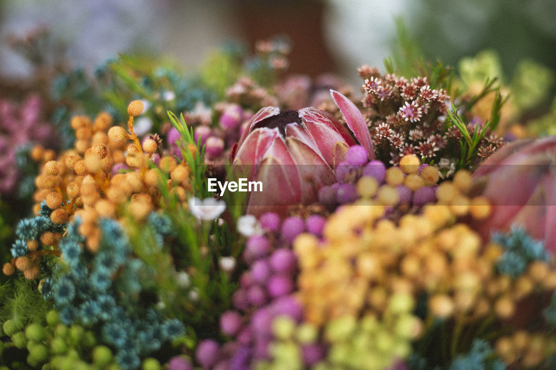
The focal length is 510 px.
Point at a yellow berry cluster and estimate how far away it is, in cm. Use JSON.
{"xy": [97, 180], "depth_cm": 24.5}
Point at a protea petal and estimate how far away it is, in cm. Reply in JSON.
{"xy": [276, 180], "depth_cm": 23.8}
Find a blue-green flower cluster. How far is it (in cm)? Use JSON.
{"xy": [108, 295], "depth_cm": 21.7}
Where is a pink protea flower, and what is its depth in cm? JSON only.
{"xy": [293, 154], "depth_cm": 23.9}
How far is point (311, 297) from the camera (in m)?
0.188
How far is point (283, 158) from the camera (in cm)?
23.6
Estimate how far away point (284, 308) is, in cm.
19.0
